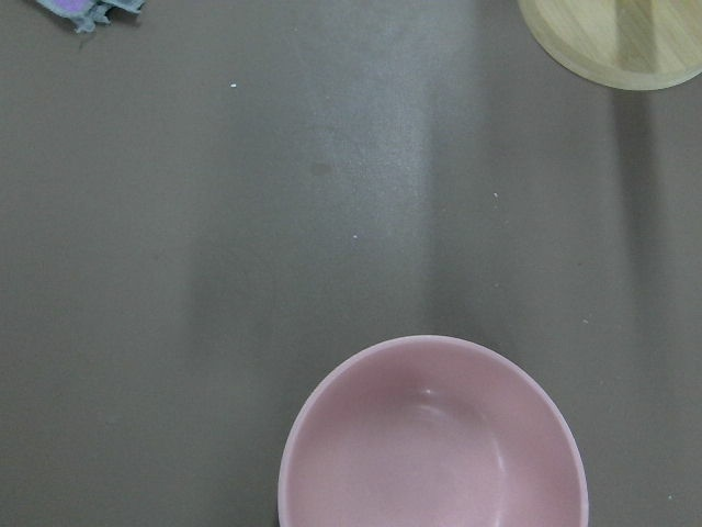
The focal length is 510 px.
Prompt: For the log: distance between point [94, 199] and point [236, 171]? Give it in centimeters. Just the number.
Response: 8.7

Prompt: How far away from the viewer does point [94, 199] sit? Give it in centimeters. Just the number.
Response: 30.9

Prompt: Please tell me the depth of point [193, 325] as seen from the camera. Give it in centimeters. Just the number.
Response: 29.2

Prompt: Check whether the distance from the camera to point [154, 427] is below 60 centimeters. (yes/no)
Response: Yes.

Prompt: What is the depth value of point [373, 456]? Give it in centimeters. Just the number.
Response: 27.4

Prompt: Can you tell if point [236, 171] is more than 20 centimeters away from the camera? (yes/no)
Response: Yes.

